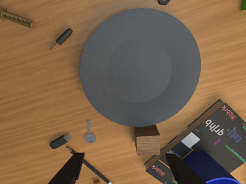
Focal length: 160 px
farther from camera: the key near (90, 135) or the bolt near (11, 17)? The key, I'd say.
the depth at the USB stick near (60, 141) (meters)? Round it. It's about 0.33 meters away.
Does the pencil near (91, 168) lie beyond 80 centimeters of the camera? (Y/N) N
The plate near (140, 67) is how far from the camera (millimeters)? It's roughly 287 millimeters from the lens.
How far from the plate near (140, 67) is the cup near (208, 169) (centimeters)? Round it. Just about 21 centimeters.
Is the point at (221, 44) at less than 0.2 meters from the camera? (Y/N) N
